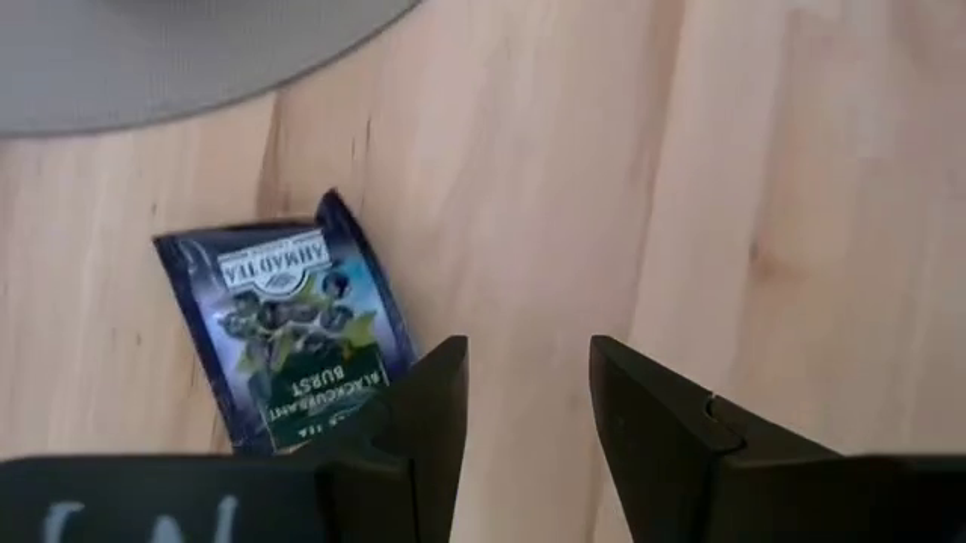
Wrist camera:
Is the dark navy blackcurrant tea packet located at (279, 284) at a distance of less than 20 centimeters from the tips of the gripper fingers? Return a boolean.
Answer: true
